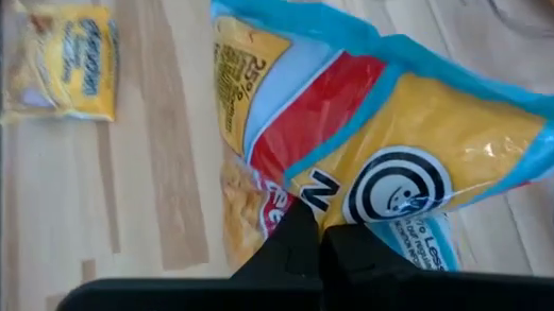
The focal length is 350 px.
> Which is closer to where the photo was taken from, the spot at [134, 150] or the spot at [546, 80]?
The spot at [546, 80]
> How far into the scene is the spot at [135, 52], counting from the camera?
0.380 metres
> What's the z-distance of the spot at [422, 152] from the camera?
0.081 metres
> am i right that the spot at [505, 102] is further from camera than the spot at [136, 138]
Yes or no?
No
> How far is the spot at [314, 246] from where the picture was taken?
0.071 metres
